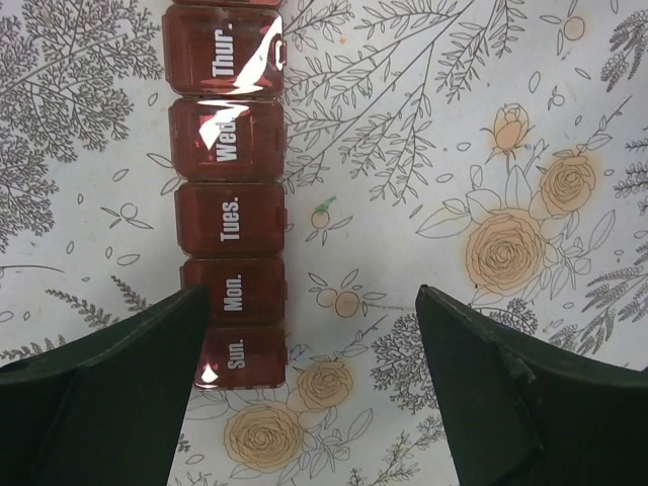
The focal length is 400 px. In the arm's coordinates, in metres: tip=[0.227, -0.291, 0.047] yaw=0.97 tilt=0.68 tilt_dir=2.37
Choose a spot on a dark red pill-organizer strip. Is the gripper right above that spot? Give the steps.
Dark red pill-organizer strip: pixel (230, 218)
Spot straight below the gripper: (304, 274)
Gap right in the image ≈ -0.029 m
Gap up in the image ≈ 0.028 m
Image right, in the arm's axes = (cos(yaw), sin(yaw)) = (cos(0.97), sin(0.97)) = (0.565, 0.825)
Image up, in the arm's axes = (-sin(yaw), cos(yaw)) = (-0.825, 0.565)
Move = gap right × image right + gap up × image up = -0.029 × (0.565, 0.825) + 0.028 × (-0.825, 0.565) = (-0.039, -0.008) m
Target = tip + move = (0.227, -0.291) + (-0.039, -0.008) = (0.188, -0.299) m
Distance to move = √((-0.039)² + (-0.008)²) = 0.040 m
Lined up (within 0.02 m)? 0.040 ≥ 0.02, so no
